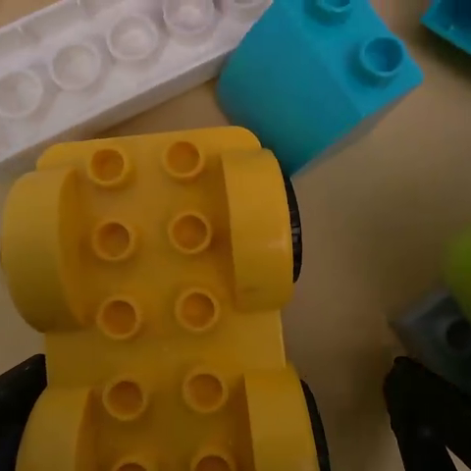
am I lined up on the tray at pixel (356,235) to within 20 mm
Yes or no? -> No
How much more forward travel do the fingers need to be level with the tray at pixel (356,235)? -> 25 mm
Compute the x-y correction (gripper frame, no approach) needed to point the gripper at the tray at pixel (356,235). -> Right by 38 mm, up by 27 mm
